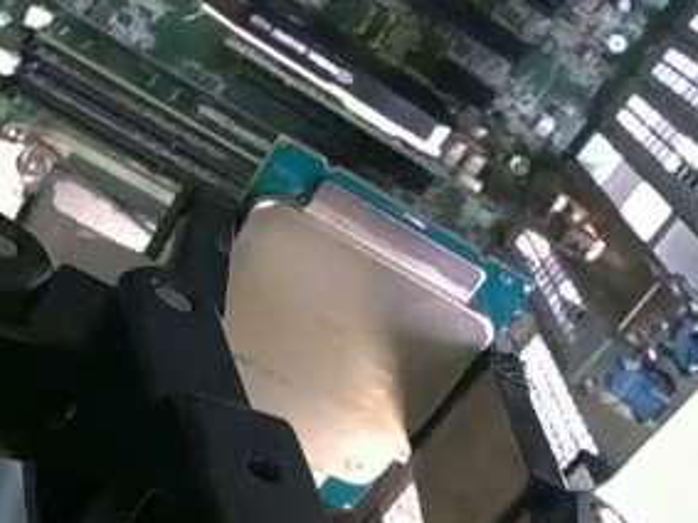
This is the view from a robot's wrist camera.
The spot at pixel (654, 198) is less than 60 centimetres from camera, true?
Answer:
yes
If you measured from the camera, would the spot at pixel (679, 205) or the spot at pixel (230, 60) be closer?
Answer:
the spot at pixel (679, 205)
The spot at pixel (72, 309) and the spot at pixel (494, 242): how much farther off is the second one (cm)?
Answer:
30.9 centimetres
The spot at pixel (131, 205): less than 20 centimetres from camera?
Answer:
no
How far from the spot at pixel (494, 242) is the spot at pixel (358, 149) (cm)?
Answer:
7.3 centimetres
Compute the depth of the spot at pixel (358, 149) in camera coordinates. Measure in cm.
Answer:
39.0 centimetres
